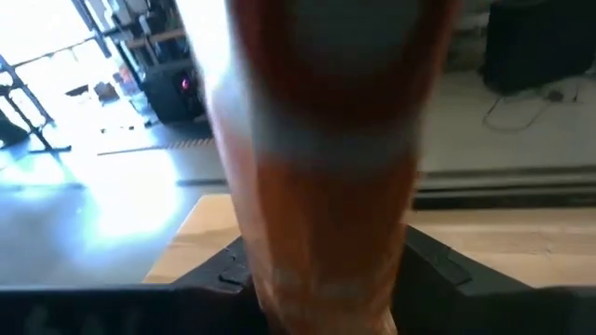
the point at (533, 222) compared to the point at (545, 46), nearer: point at (533, 222)
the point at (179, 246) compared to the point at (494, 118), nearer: point at (179, 246)
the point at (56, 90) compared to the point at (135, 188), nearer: point at (135, 188)
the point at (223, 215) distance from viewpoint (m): 0.40
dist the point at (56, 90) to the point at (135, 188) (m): 2.32
